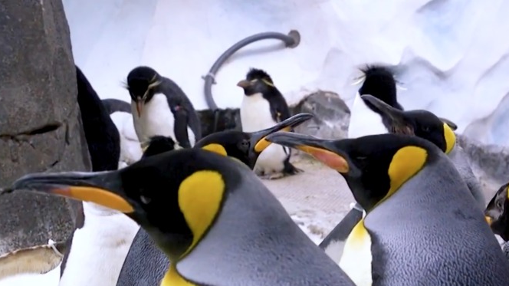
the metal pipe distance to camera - 4.39 m
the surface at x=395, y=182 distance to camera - 1.93 m
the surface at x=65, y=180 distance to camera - 1.67 m
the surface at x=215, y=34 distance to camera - 4.46 m
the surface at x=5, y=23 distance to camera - 2.90 m
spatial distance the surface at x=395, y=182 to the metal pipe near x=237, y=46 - 2.56 m
